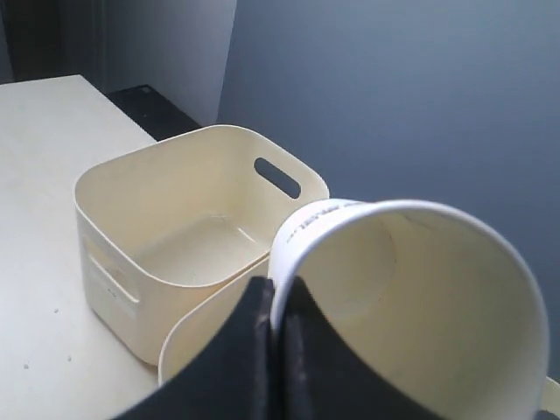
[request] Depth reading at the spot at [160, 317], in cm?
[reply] Close to 34.9 cm.
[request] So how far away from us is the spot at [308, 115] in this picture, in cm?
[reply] 88.1 cm or so.
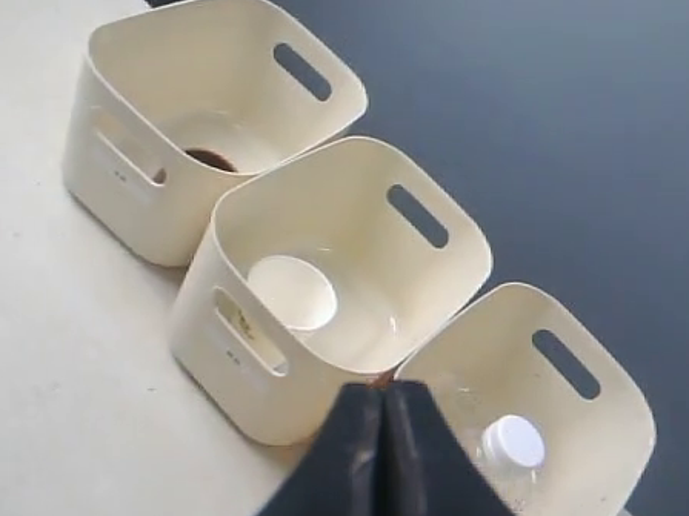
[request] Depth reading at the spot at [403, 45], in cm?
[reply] Close to 105.9 cm.
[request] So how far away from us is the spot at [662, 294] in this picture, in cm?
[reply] 94.5 cm or so.
